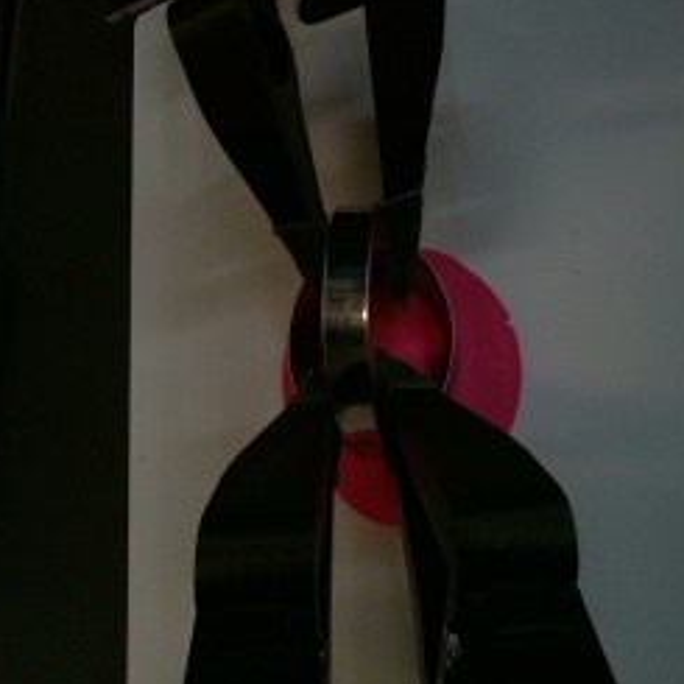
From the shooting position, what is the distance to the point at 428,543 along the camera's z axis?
4.36 inches

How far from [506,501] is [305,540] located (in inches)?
1.36

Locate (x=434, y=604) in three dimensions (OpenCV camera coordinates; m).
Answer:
(0.022, 0.046, 0.102)

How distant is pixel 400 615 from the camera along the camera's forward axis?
0.522 feet

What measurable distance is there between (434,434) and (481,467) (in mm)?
16

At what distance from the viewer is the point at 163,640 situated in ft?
0.585

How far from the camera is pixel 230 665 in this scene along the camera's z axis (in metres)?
0.065

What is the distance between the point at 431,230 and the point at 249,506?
12.6cm

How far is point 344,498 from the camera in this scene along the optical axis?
165 mm

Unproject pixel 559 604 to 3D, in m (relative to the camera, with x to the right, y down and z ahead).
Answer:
(0.035, 0.032, 0.070)

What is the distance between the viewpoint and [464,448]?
0.091 meters

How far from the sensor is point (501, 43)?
0.602ft

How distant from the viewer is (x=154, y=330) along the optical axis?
19.8 centimetres

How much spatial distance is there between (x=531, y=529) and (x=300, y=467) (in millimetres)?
43

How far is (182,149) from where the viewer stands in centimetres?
21.0

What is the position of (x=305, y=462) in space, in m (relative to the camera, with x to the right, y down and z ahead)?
(-0.007, 0.019, 0.090)

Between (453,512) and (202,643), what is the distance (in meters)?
0.044
